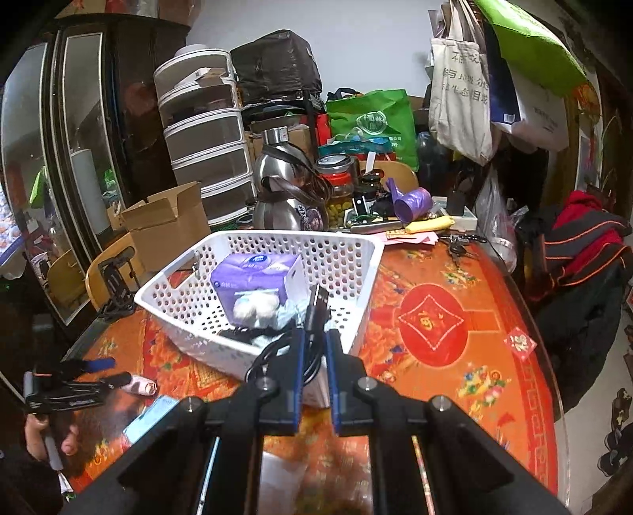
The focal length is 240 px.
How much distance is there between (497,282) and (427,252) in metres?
0.17

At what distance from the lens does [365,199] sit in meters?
0.60

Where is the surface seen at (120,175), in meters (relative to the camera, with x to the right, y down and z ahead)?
(-0.849, -0.423, 0.750)

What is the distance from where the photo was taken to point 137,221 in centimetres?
49.8

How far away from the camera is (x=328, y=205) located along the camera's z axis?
22.83 inches

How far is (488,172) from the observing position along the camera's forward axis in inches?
23.54

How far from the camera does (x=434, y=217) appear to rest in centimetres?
57.0

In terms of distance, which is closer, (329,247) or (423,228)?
(329,247)

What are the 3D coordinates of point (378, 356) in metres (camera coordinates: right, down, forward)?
(0.087, 0.112, 0.301)

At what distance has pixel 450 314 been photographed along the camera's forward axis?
0.34 m

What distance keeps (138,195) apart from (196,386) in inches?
40.21

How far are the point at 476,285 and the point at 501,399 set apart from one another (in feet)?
0.77

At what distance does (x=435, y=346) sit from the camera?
0.29 metres

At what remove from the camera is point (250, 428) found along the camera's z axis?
0.05 meters

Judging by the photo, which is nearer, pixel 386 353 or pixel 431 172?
pixel 386 353

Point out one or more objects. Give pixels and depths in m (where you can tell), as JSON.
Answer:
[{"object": "steel kettle", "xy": [285, 190], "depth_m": 0.435}, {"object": "purple tissue pack", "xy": [253, 273], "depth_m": 0.308}, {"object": "black cable", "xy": [273, 351]}, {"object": "cardboard box", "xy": [166, 226], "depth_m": 0.499}, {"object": "white basket", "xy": [356, 254], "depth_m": 0.334}]

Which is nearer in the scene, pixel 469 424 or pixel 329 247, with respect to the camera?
pixel 469 424

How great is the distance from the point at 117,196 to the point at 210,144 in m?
1.58
